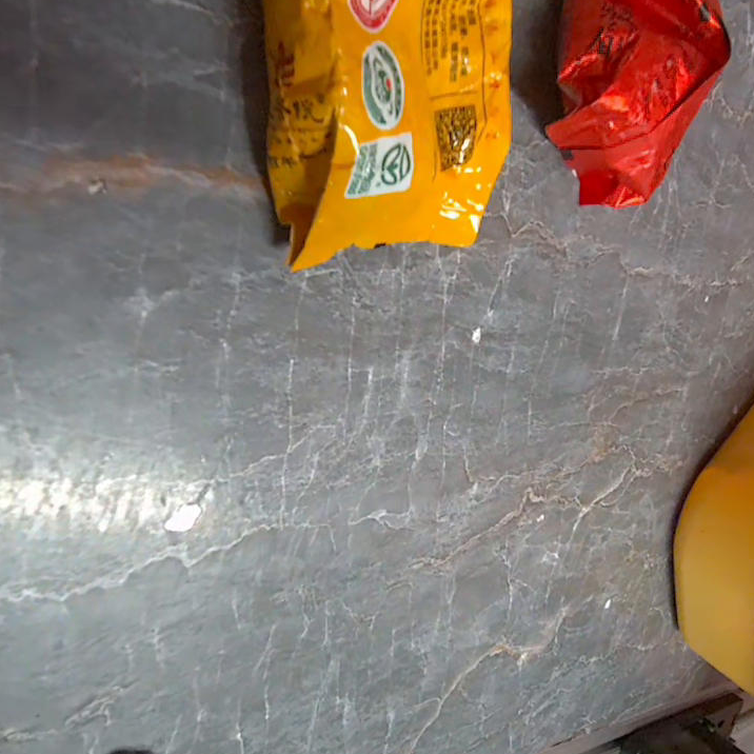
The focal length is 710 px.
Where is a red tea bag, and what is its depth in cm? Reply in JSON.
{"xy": [639, 37], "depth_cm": 18.0}
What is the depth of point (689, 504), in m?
0.376
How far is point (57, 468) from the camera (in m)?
0.145
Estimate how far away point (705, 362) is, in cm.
34.4
